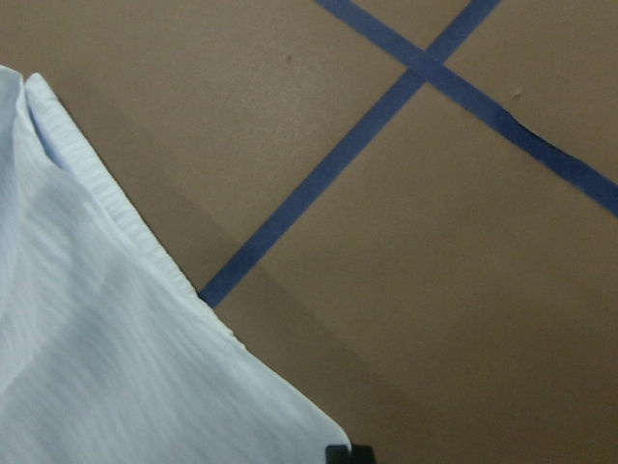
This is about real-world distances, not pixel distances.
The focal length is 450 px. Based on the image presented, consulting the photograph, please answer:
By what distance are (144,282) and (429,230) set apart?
0.393 ft

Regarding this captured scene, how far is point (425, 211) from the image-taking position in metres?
0.180

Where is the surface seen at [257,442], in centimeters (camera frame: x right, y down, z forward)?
(-2.0, 8.1, 17.0)

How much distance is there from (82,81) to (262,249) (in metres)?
0.136

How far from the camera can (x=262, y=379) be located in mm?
173

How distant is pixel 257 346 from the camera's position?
182mm

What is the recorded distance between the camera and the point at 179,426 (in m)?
0.180

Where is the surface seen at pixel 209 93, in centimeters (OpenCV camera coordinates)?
(-4.8, -6.6, 21.4)

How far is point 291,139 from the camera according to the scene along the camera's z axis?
0.655 ft

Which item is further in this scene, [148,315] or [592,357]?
[148,315]

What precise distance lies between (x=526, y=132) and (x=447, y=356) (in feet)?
0.305

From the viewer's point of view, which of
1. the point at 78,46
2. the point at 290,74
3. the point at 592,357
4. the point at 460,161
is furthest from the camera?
the point at 78,46

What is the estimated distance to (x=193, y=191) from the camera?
8.03 inches

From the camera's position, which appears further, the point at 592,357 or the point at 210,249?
the point at 210,249

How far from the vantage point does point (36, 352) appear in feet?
0.641

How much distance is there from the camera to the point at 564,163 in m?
0.172

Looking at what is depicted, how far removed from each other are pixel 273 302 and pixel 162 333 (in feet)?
0.156

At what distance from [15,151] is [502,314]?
0.234 meters

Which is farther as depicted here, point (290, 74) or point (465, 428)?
point (290, 74)

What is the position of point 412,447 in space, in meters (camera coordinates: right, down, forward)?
(0.038, 0.079, 0.163)

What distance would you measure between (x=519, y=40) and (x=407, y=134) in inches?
2.39

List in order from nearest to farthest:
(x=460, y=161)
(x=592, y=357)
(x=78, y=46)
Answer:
(x=592, y=357)
(x=460, y=161)
(x=78, y=46)

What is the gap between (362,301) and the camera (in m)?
0.178
